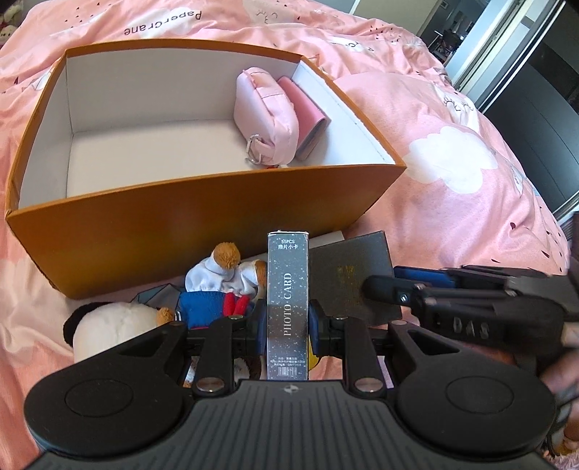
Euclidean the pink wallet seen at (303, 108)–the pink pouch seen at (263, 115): 0.056 m
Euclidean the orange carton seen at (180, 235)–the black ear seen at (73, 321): 0.113 m
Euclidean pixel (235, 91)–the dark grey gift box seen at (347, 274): 0.271 m
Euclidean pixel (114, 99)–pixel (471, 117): 0.744 m
